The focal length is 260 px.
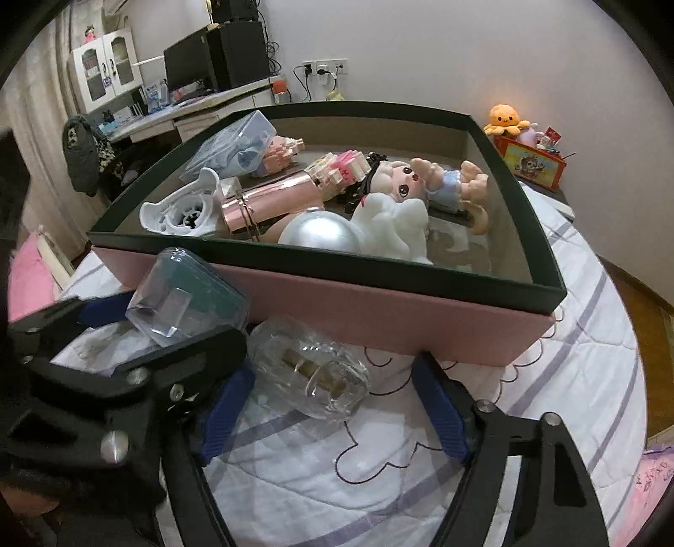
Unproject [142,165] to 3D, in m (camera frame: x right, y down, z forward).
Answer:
(-1.279, -0.831, 1.264)

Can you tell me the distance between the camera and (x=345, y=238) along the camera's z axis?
0.108 m

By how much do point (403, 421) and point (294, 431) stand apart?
4.7 cm

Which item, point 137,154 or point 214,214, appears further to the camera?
point 137,154

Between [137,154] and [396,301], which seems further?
[137,154]

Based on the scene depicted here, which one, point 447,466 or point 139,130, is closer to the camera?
point 447,466

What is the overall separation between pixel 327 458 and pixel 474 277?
8.9 cm

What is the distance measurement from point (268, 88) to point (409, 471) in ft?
4.782

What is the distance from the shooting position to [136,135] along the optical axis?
39.57 inches

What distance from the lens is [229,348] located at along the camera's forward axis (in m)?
0.086

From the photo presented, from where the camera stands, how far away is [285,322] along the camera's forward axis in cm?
10.9

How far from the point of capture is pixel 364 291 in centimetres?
8.5

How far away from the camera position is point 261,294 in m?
0.103

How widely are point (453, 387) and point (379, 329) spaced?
0.124 feet

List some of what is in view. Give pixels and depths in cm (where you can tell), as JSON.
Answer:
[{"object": "white figurine", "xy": [396, 227], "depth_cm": 10.1}, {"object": "rose-gold tube", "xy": [270, 202], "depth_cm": 12.8}, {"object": "doll", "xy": [421, 181], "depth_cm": 13.4}, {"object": "orange plush octopus", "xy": [506, 120], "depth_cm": 68.8}, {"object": "small clear glass bottle", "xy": [312, 370]}, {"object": "pearly ball", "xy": [320, 232], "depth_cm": 10.7}]

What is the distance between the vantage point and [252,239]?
0.420 feet

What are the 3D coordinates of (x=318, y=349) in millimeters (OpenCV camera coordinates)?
(-5, 24, 99)

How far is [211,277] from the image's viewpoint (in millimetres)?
88
